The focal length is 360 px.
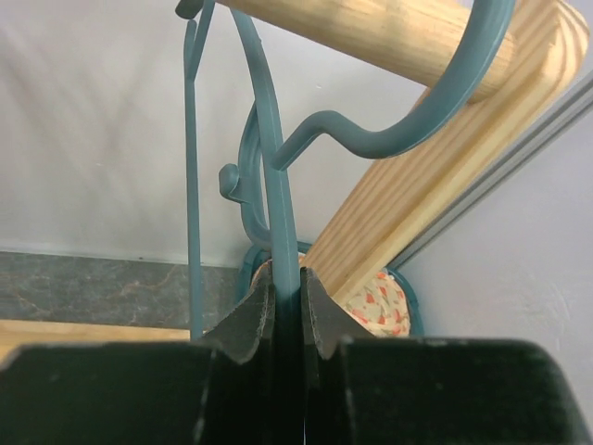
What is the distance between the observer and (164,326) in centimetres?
58.3

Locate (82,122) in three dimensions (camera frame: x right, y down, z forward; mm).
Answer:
(-252, -120, 427)

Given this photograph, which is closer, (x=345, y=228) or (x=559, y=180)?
(x=345, y=228)

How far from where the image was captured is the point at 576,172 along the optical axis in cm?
50.6

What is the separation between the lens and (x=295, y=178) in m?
0.564

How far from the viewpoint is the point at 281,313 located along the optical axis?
10.9 centimetres

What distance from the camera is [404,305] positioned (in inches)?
27.72

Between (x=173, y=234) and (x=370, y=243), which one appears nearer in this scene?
(x=370, y=243)

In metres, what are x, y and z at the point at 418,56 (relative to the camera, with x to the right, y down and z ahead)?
(0.037, -0.050, 0.107)

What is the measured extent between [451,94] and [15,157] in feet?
1.758

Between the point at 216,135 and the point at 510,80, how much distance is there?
0.407 meters

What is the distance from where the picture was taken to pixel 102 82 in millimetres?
394

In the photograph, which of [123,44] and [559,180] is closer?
[123,44]

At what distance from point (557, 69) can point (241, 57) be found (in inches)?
13.95

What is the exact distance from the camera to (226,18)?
36.5 centimetres

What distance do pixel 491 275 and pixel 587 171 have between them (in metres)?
0.206

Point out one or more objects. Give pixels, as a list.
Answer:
- bare teal hanger [278, 186]

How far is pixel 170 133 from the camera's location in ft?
1.513
